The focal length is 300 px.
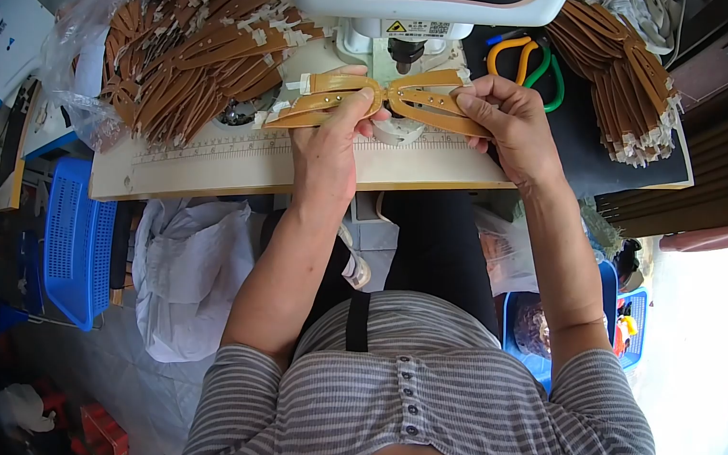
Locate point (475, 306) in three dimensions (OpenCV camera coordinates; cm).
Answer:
(18.1, 13.5, 45.2)

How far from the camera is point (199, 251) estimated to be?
0.44 m

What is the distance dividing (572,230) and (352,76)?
0.823 ft

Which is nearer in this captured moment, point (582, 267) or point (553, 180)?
point (553, 180)

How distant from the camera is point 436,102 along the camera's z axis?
0.784ft

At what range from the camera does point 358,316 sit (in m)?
0.36

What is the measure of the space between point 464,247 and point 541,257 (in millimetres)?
208

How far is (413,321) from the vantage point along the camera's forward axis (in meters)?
0.35

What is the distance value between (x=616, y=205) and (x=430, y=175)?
0.95 m

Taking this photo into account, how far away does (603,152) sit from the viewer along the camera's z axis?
262 mm

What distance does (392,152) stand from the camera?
0.28 meters

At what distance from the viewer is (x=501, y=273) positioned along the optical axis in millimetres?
813

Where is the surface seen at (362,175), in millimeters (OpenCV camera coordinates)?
(-1, -51, 286)

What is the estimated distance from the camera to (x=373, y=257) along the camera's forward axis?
1031mm

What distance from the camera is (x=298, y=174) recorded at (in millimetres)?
230

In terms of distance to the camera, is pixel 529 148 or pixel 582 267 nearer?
pixel 529 148

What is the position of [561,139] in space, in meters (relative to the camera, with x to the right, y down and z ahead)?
(0.232, -0.101, 0.280)

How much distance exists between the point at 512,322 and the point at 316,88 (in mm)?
967

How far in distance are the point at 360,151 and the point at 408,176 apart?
0.179 feet

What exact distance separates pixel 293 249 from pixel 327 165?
0.08m
